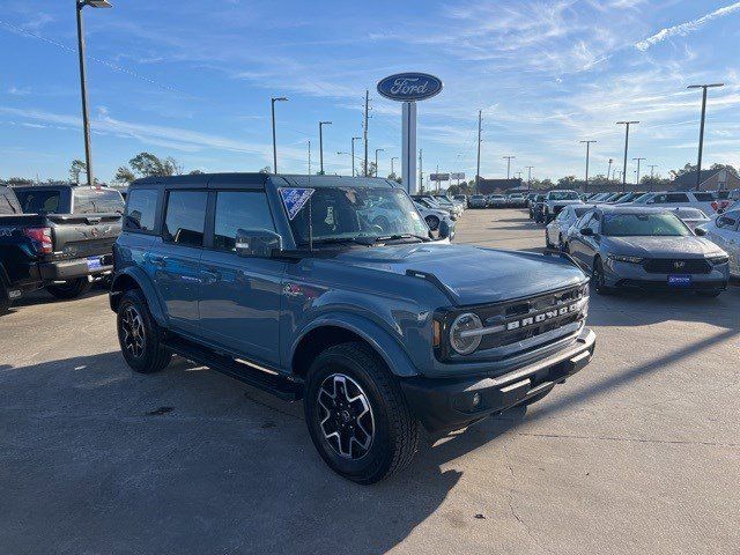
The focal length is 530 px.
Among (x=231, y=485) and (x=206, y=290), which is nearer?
(x=231, y=485)

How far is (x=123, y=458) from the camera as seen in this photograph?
382 centimetres

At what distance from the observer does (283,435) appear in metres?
4.14

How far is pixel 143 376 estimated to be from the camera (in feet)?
18.1

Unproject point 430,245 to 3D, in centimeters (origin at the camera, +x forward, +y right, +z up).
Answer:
(449, 51, 27)

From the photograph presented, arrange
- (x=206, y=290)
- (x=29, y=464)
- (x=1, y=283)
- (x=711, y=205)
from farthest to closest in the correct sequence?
(x=711, y=205) → (x=1, y=283) → (x=206, y=290) → (x=29, y=464)

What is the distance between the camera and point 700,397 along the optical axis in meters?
4.79

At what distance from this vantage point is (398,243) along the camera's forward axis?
4465 mm

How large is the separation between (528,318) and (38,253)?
7826mm

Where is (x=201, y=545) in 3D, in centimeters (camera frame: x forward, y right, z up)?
(285, -90, -143)

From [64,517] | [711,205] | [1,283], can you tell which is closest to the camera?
[64,517]

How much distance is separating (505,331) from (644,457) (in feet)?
4.99

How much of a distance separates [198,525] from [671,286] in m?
8.06

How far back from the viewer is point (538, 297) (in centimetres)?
342

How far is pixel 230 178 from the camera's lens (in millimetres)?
4477

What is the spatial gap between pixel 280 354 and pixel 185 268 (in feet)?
4.87

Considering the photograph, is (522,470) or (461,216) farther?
(461,216)

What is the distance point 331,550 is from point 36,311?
26.7 feet

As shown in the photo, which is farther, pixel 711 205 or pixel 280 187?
pixel 711 205

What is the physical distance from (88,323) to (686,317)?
881 centimetres

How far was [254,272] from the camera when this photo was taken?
4031 mm

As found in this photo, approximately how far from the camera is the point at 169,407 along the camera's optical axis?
4.72 metres

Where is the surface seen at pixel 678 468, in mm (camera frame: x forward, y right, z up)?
(3566, 2059, -1279)
